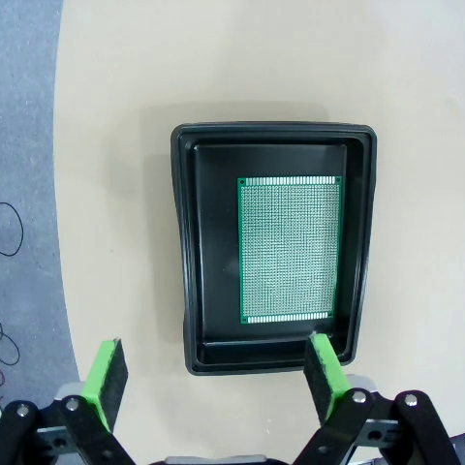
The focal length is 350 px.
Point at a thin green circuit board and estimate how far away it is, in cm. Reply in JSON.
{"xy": [289, 215], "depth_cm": 25.7}
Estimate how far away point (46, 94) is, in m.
1.01
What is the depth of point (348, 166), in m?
0.24
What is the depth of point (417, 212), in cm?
26.1
